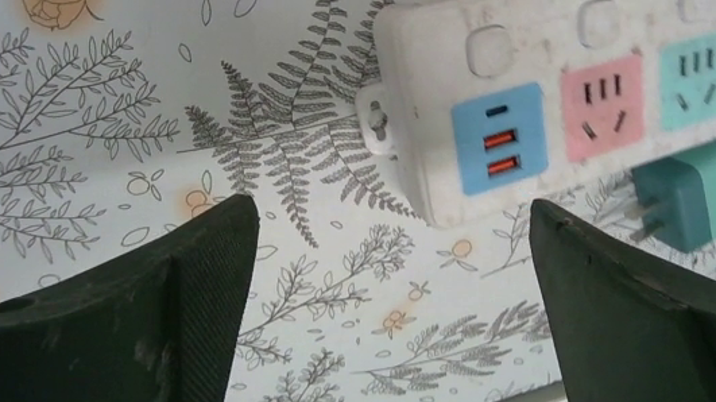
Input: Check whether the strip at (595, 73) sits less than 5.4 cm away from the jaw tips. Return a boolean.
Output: False
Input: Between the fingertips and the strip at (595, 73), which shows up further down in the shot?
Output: The fingertips
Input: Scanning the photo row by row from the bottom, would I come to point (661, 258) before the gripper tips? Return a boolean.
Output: True
